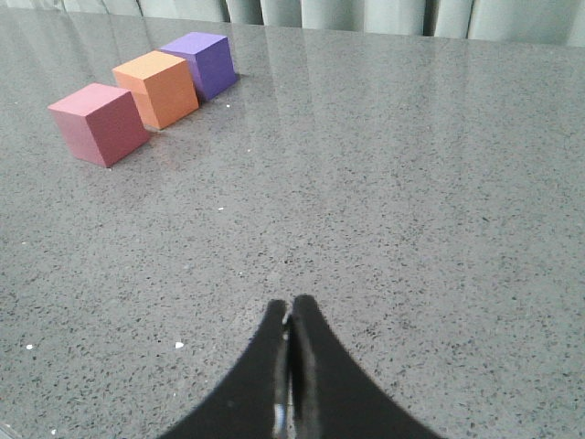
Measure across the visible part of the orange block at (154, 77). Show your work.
Physical span ≈ 8.0 cm
Opposite edges: (143, 55), (176, 120)
Span in pixels = √((176 − 143)² + (120 − 55)²) = 73 px
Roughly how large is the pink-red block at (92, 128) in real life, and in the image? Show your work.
Physical span ≈ 8.2 cm
Opposite edges: (66, 142), (136, 106)
Span in pixels = √((136 − 66)² + (142 − 106)²) = 79 px
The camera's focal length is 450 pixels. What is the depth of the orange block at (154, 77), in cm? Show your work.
Distance = focal length × physical span ÷ span in pixels = 450 × 8.0 ÷ 73 = 49.3 cm
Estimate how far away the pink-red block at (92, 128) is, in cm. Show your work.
Distance = focal length × physical span ÷ span in pixels = 450 × 8.2 ÷ 79 = 46.7 cm
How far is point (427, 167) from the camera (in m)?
0.400
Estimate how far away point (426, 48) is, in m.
0.602
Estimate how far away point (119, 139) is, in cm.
46.5
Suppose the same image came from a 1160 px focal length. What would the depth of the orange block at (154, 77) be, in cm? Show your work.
Distance = focal length × physical span ÷ span in pixels = 1160 × 8.0 ÷ 73 = 127.1 cm
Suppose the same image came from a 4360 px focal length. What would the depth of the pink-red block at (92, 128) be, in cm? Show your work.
Distance = focal length × physical span ÷ span in pixels = 4360 × 8.2 ÷ 79 = 452.6 cm
